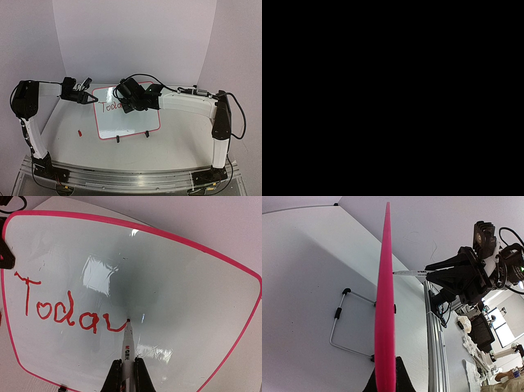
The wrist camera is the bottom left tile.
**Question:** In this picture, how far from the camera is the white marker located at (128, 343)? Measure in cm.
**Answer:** 11.0 centimetres

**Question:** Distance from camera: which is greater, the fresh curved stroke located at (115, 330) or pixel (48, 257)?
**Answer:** the fresh curved stroke located at (115, 330)

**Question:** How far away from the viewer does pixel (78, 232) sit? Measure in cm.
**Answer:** 12.6 centimetres

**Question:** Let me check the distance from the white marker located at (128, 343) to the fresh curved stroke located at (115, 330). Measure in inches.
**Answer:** 2.1 inches

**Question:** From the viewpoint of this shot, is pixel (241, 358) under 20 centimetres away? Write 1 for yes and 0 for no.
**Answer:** 0

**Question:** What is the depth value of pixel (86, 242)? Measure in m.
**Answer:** 0.129 metres

